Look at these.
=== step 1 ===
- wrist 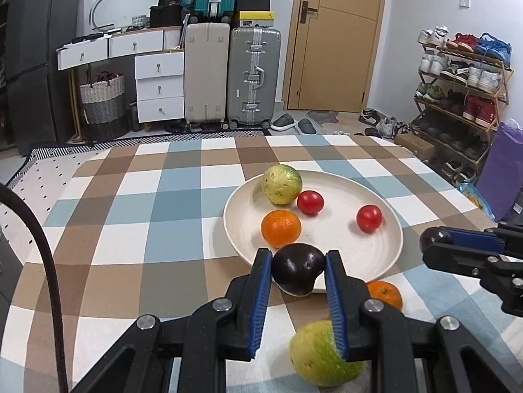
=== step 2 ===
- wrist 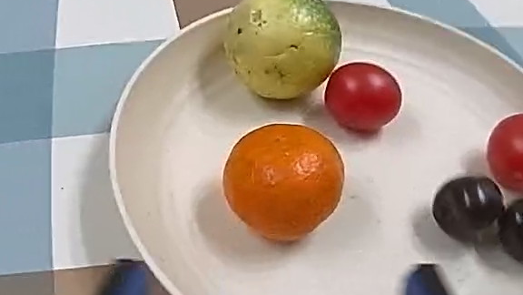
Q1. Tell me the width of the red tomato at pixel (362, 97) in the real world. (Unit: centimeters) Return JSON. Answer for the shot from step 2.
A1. {"value_cm": 3.3}

